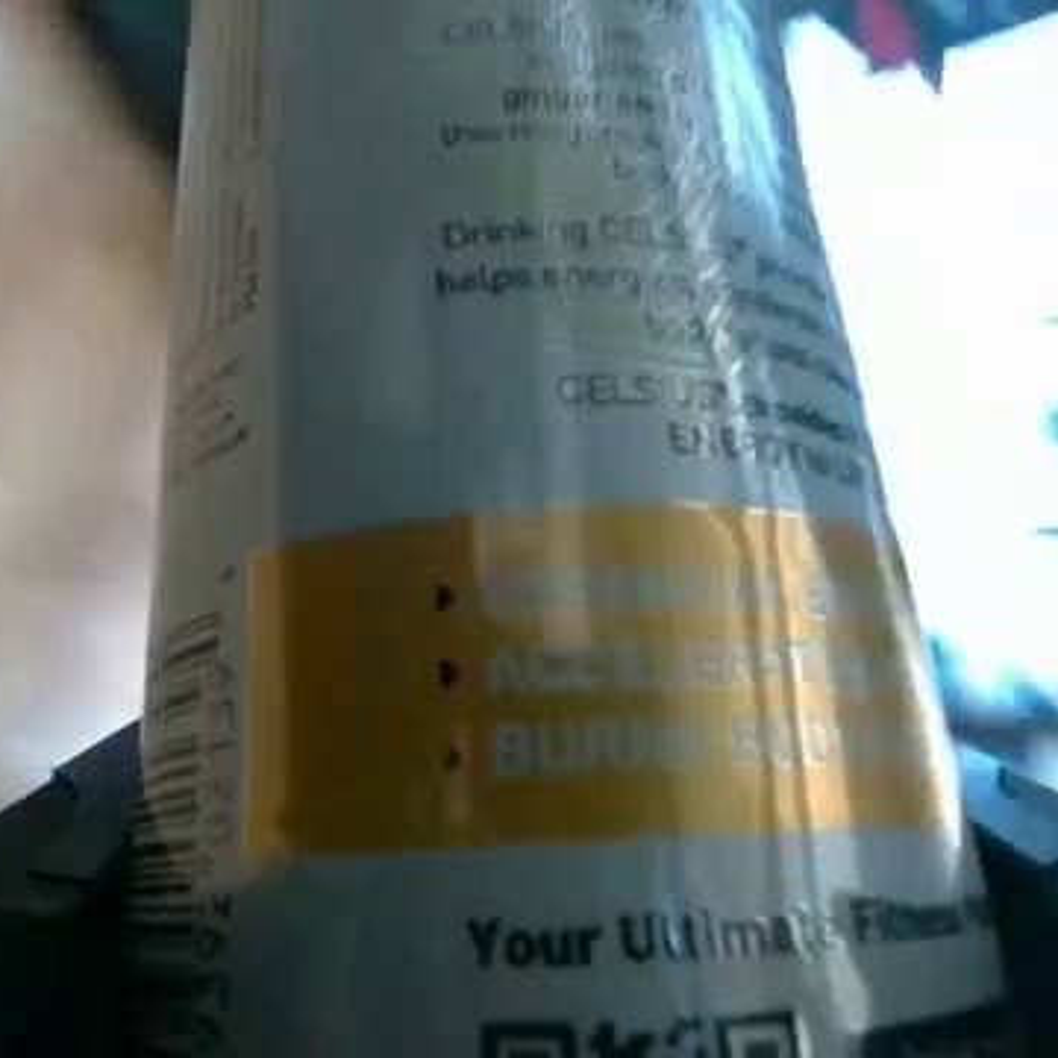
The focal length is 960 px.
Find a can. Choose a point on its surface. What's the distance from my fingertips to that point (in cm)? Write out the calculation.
Where the fingertips would meet: pixel (512, 692), depth: about 10.9 cm
Can: pixel (551, 824), depth: about 5.2 cm
Forward = object depth - fingertip depth = 5.2 - 10.9 = -5.7 cm
Right of the fingertips: about -0.3 cm
Down from the fingertips: about -0.2 cm
Distance = sqrt(forward^2 + right^2 + down^2) = sqrt((-5.7)^2 + (-0.3)^2 + (-0.2)^2) = 5.7 cm
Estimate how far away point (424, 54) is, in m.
0.07
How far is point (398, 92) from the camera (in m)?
0.07
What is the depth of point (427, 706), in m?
0.06
